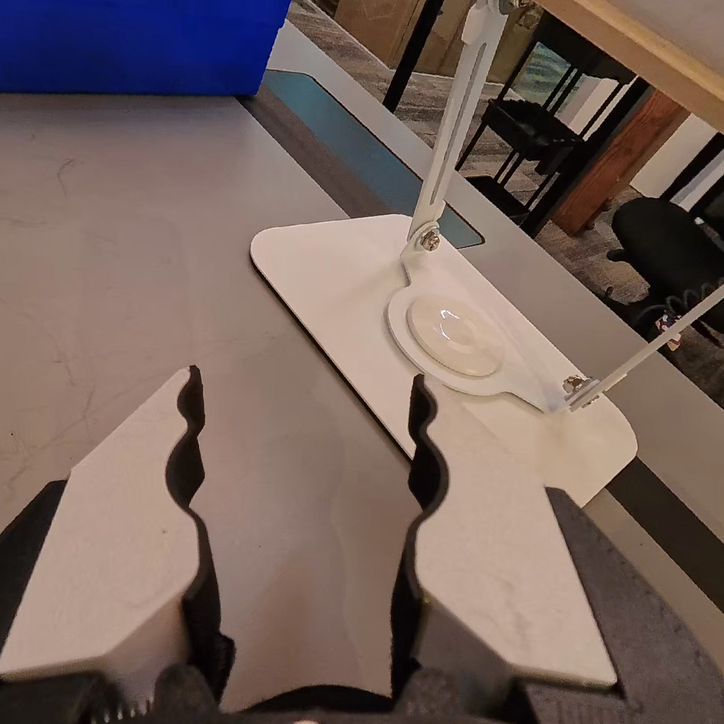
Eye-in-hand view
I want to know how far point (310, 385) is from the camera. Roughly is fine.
approximately 23 centimetres
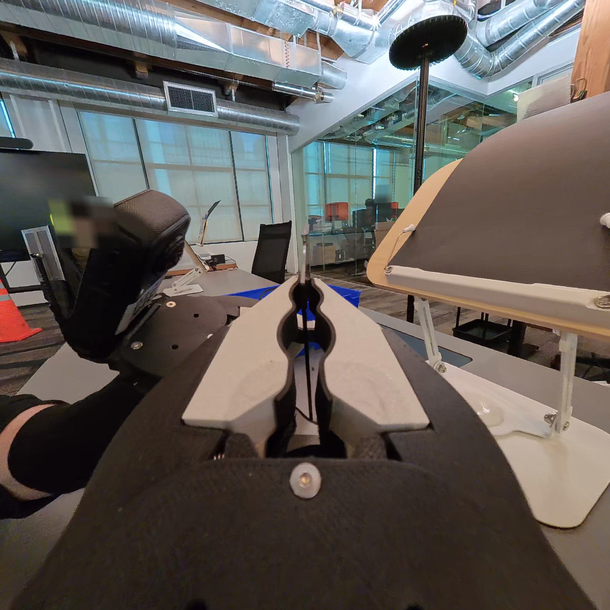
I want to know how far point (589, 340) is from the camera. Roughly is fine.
approximately 192 centimetres
